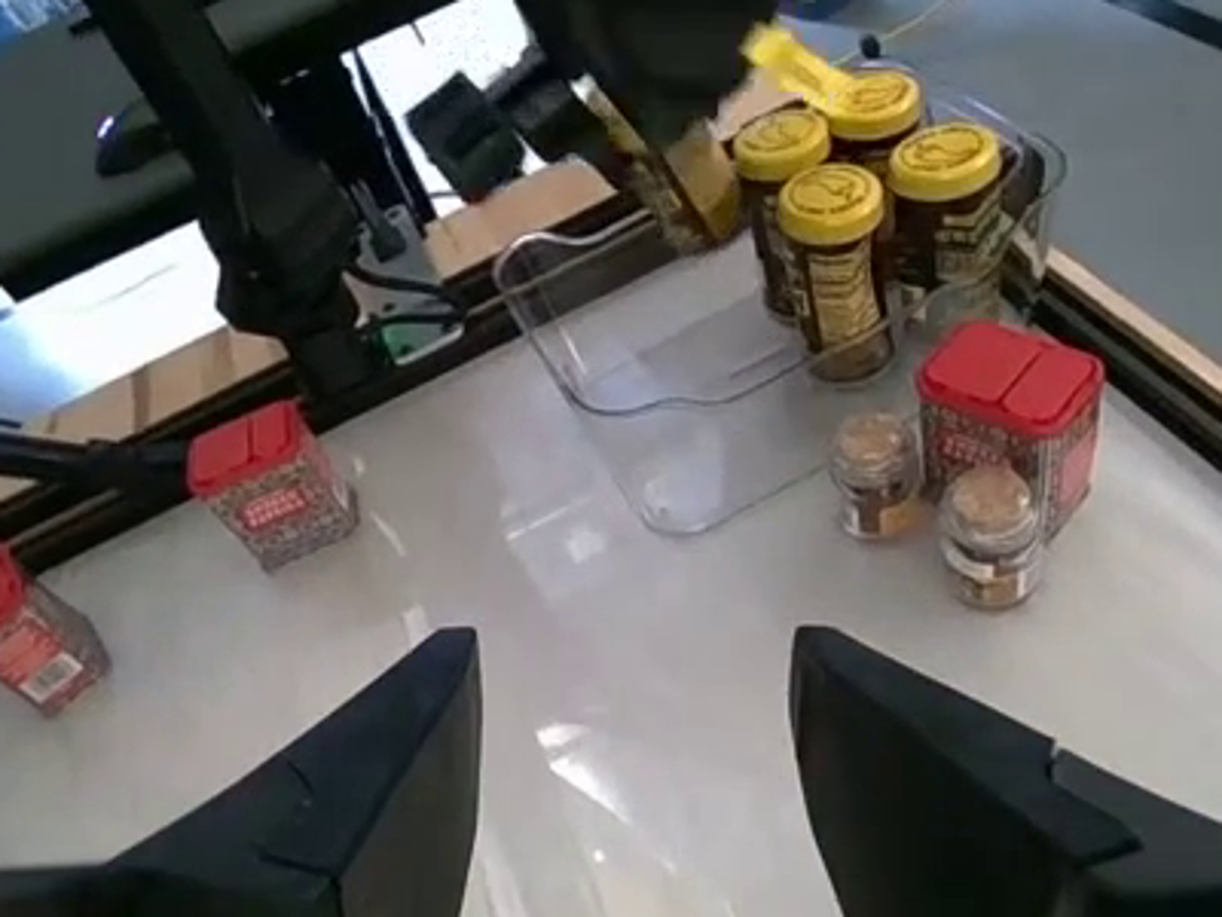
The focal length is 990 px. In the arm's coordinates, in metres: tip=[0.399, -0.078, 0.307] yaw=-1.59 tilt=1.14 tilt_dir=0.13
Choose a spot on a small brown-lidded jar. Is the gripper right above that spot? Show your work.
Small brown-lidded jar: at (878, 463)
Going straight down, the gripper lands: below the image
Error right in the image ≈ 0.058 m
Error up in the image ≈ 0.254 m
Image right, in the arm's axes = (cos(yaw), sin(yaw)) = (cos(-1.59), sin(-1.59)) = (-0.019, -1.000)
Image up, in the arm's axes = (-sin(yaw), cos(yaw)) = (1.000, -0.019)
Move = error right * image right + error up * image up = 0.058 * (-0.019, -1.000) + 0.254 * (1.000, -0.019) = (0.253, -0.063) m
Target = tip + move = (0.399, -0.078) + (0.253, -0.063) = (0.652, -0.141) m
Distance to move = sqrt(0.253^2 + (-0.063)^2) = 0.261 m
Lined up (within 0.02 m)? 0.261 >= 0.02, so no
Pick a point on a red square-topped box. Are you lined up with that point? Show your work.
Red square-topped box: at (1012, 389)
Going straight down, the gripper lands: below the image
Error right in the image ≈ 0.114 m
Error up in the image ≈ 0.250 m
Image right, in the arm's axes = (cos(yaw), sin(yaw)) = (cos(-1.59), sin(-1.59)) = (-0.019, -1.000)
Image up, in the arm's axes = (-sin(yaw), cos(yaw)) = (1.000, -0.019)
Move = error right * image right + error up * image up = 0.114 * (-0.019, -1.000) + 0.250 * (1.000, -0.019) = (0.248, -0.119) m
Target = tip + move = (0.399, -0.078) + (0.248, -0.119) = (0.647, -0.197) m
Distance to move = sqrt(0.248^2 + (-0.119)^2) = 0.275 m
Lined up (within 0.02 m)? 0.275 >= 0.02, so no
